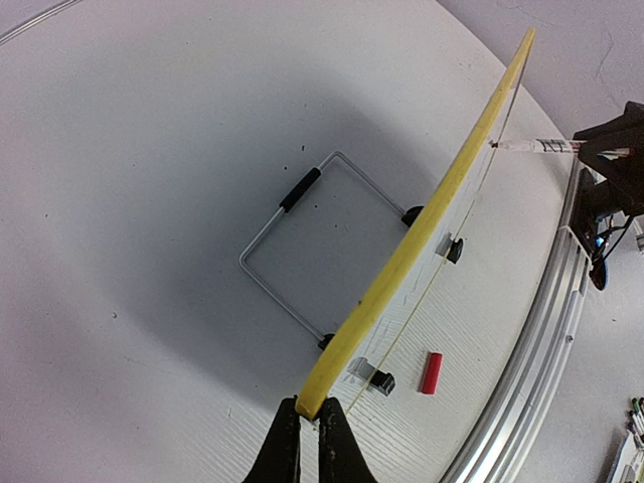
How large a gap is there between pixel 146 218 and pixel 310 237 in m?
0.14

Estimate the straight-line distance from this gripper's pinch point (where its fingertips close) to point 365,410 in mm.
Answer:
210

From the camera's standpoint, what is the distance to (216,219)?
0.931ft

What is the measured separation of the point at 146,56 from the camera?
312 millimetres

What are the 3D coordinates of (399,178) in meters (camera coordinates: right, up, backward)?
(0.095, 0.062, -0.365)

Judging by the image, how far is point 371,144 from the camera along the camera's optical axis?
1.207ft

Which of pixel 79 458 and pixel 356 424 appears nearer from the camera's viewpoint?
pixel 79 458

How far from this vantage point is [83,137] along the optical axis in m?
0.26

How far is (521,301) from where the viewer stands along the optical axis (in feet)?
1.23

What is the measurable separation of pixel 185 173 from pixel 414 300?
0.24 meters

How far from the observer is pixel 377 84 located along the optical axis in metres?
0.41

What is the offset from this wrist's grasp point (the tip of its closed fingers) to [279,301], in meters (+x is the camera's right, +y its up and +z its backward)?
(-0.029, -0.003, -0.185)

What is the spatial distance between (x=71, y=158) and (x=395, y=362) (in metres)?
0.35

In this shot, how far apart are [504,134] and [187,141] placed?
1.542 feet

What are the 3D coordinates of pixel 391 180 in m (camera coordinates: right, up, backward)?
(0.085, 0.059, -0.360)

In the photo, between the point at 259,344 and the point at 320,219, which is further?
the point at 320,219

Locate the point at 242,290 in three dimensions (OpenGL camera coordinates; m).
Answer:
(-0.058, -0.045, -0.272)

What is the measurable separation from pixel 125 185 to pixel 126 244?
0.05 m

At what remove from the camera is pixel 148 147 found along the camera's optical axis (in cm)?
28.3

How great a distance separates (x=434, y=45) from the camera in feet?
1.62

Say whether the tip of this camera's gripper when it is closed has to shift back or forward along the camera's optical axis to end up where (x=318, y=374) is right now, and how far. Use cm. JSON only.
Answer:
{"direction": "back", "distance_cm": 2.2}

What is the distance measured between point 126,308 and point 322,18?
440mm

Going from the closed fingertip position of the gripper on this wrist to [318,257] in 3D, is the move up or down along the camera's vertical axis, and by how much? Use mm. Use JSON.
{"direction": "up", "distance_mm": 32}

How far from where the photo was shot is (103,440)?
0.20 meters

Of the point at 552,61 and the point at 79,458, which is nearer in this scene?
the point at 79,458

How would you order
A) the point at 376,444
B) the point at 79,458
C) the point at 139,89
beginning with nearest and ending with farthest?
the point at 79,458 → the point at 376,444 → the point at 139,89

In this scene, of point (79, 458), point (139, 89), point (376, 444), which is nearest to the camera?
point (79, 458)
